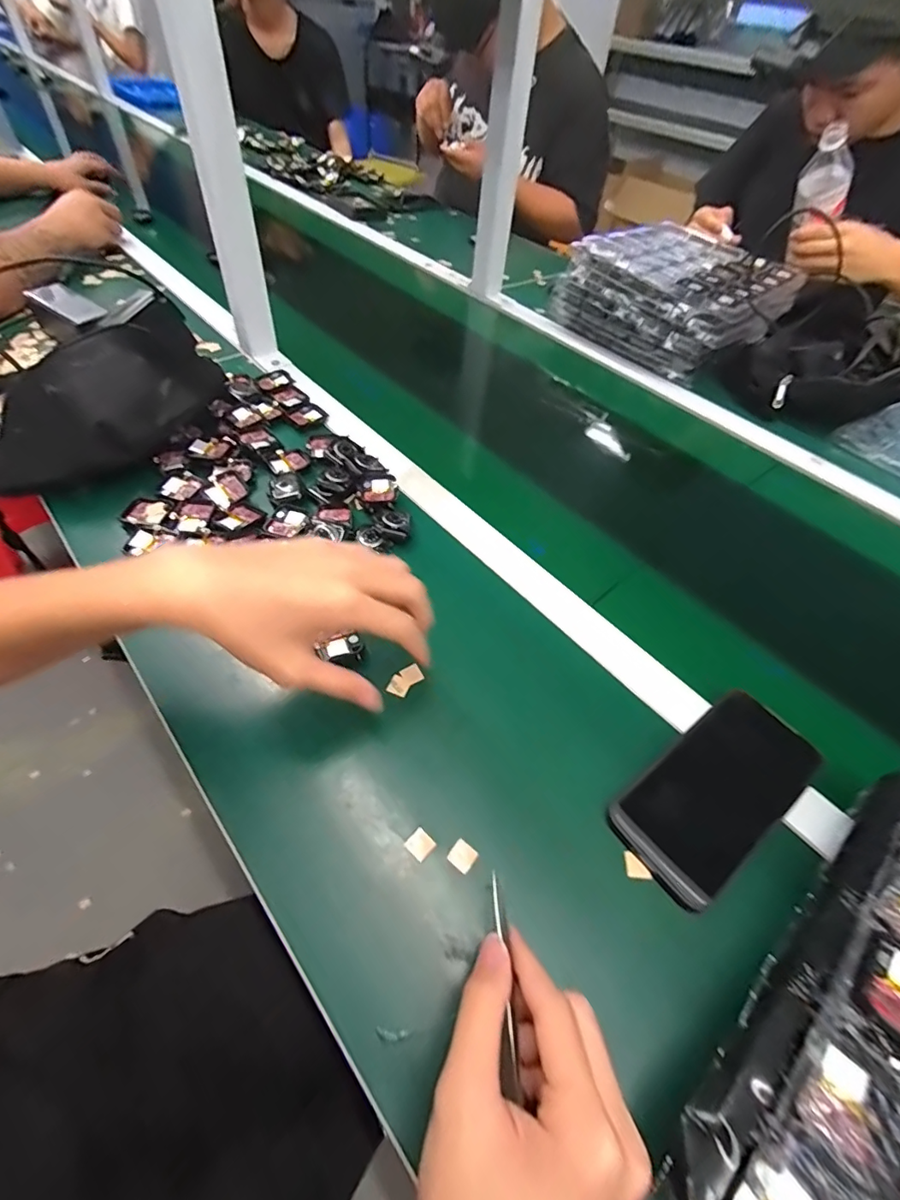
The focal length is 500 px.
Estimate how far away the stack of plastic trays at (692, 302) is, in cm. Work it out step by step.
Edges: (573, 244), (763, 336)
True span ~ 34.7 cm
Apparent span = sqrt((763 - 573)**2 + (336 - 244)**2) = 211 px
Distance = focal length * true span / apparent span = 500 * 34.7 / 211 = 82.2 cm
